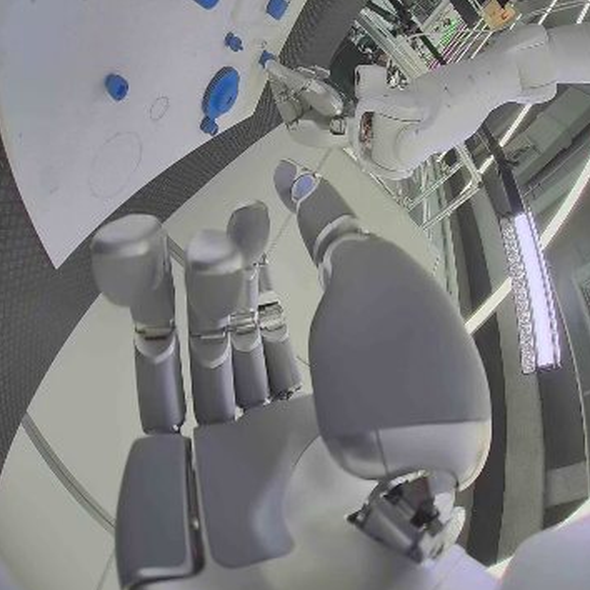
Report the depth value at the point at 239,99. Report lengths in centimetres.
about 30.9 centimetres

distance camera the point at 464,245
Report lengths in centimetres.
about 244.3 centimetres

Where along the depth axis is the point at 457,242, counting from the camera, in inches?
about 94.5 inches

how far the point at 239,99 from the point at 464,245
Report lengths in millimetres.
about 3177 millimetres

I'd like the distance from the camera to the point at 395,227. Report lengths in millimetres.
about 1197 millimetres

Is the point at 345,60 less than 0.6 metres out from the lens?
nope

